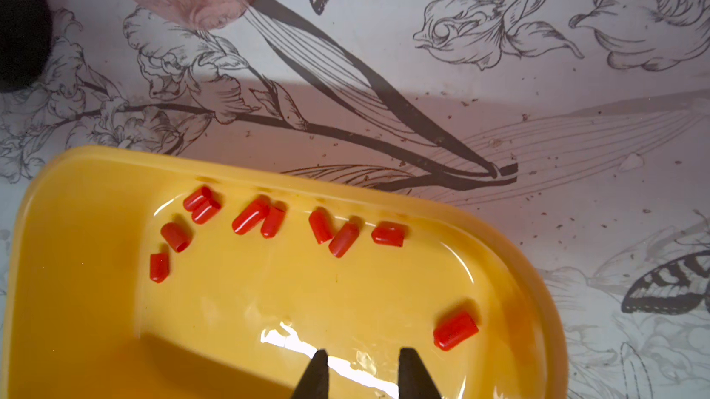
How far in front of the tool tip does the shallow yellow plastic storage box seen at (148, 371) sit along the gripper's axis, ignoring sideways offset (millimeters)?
64 millimeters
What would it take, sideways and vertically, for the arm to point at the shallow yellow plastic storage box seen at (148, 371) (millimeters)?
149 millimeters to the left; 97 millimeters down
